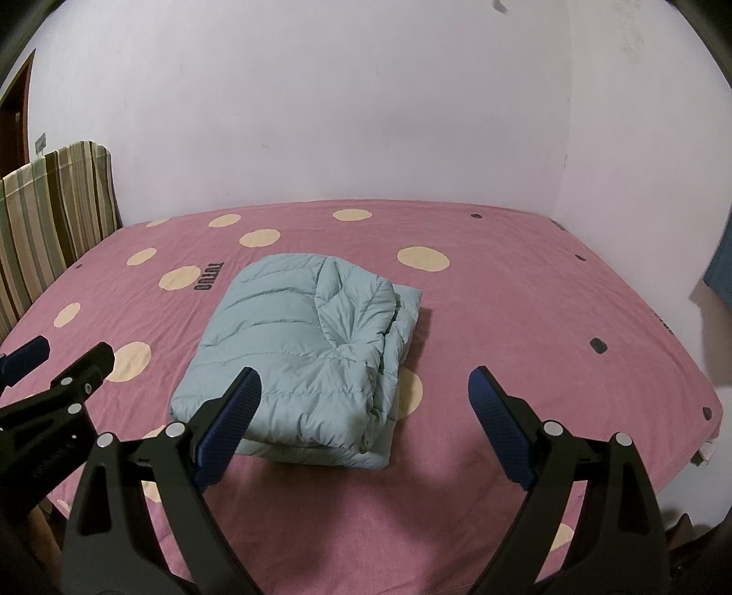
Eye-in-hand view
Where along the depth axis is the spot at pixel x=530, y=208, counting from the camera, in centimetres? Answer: 91.9
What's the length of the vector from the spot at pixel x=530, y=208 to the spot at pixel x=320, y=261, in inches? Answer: 36.3
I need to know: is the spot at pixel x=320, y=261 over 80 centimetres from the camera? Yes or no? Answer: no
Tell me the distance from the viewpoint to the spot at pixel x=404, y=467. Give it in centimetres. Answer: 23.9
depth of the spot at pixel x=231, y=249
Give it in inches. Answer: 24.9
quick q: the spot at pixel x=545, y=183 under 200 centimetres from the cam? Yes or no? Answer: yes
